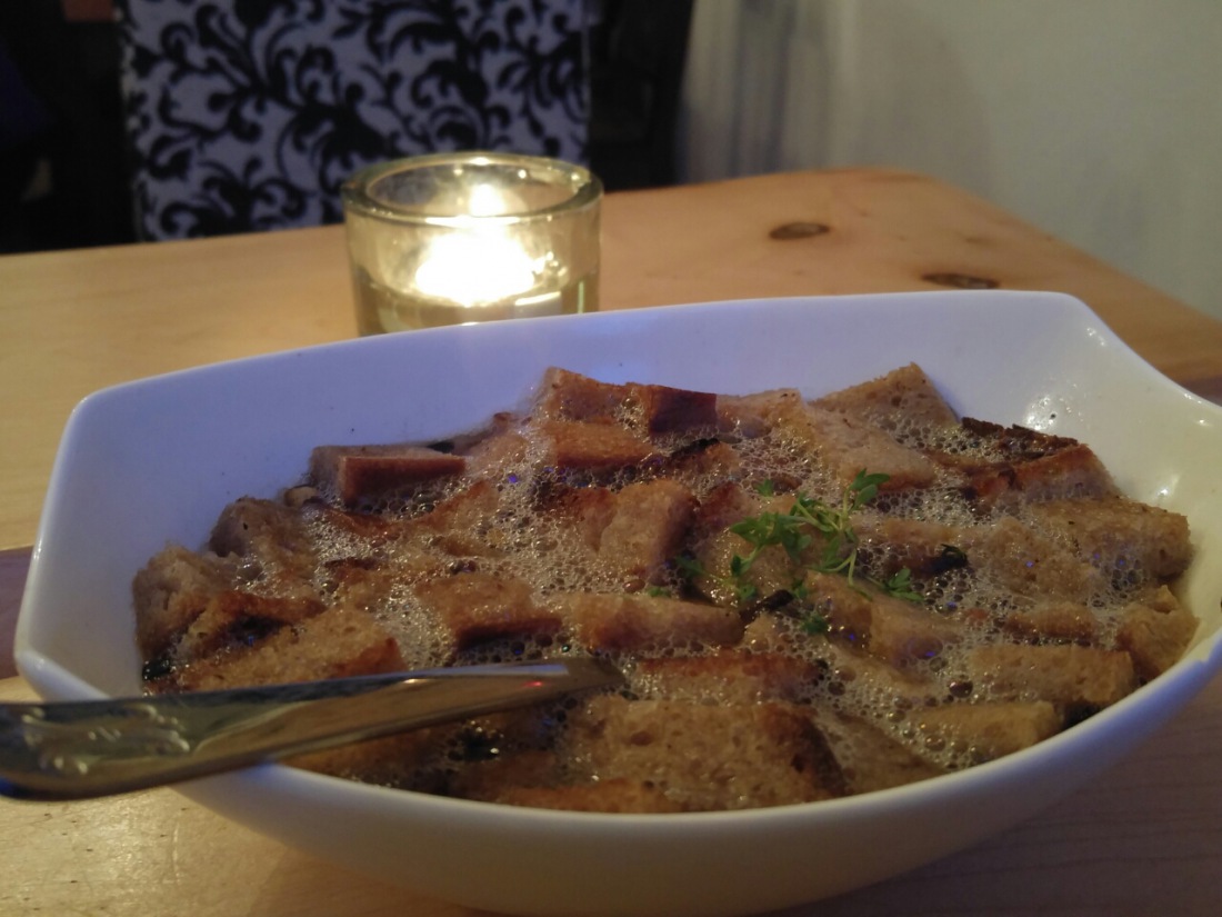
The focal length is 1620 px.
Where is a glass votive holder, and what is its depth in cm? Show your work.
Location: (472, 239)
Endpoints: (350, 248), (597, 231)
Span in the image = √((597 - 350)² + (248 - 231)²) = 248 px
Actual span ≈ 5.7 cm
Depth = focal length · actual span / span in the image = 1620 · 5.7 / 248 = 37.2 cm
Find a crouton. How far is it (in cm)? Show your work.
Location: (707, 753)
Endpoints: (570, 733), (839, 769)
Span in the image = √((839 - 570)² + (769 - 733)²) = 271 px
Actual span ≈ 4.2 cm
Depth = focal length · actual span / span in the image = 1620 · 4.2 / 271 = 25.1 cm
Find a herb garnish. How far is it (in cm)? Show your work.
Location: (803, 538)
Endpoints: (679, 562), (905, 567)
Span in the image = √((905 - 679)² + (567 - 562)²) = 226 px
Actual span ≈ 4.0 cm
Depth = focal length · actual span / span in the image = 1620 · 4.0 / 226 = 28.7 cm
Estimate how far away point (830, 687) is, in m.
0.270
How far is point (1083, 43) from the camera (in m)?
0.522
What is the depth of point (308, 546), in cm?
29.6
